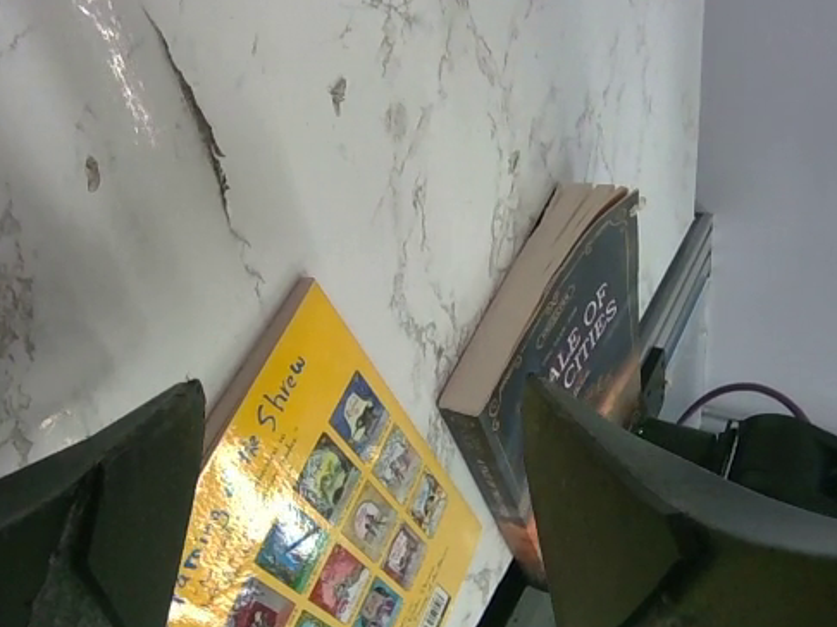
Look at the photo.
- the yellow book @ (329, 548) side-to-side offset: 11 millimetres to the left
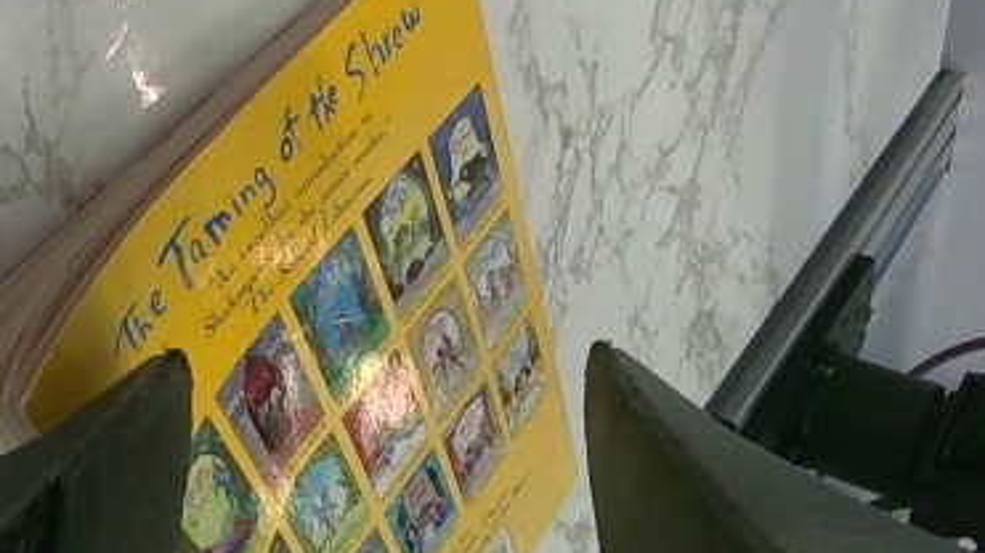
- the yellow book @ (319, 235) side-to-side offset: 13 millimetres to the left
